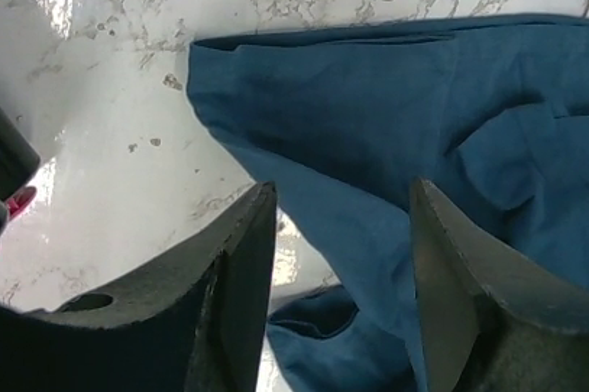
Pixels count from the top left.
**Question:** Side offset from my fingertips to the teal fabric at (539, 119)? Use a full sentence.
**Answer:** With respect to the gripper tips, the lateral displacement of the teal fabric at (539, 119) is 0.115 meters right.

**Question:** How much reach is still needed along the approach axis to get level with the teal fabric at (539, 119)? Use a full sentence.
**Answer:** The approach depth from the fingertips to the teal fabric at (539, 119) is about 0.134 meters.

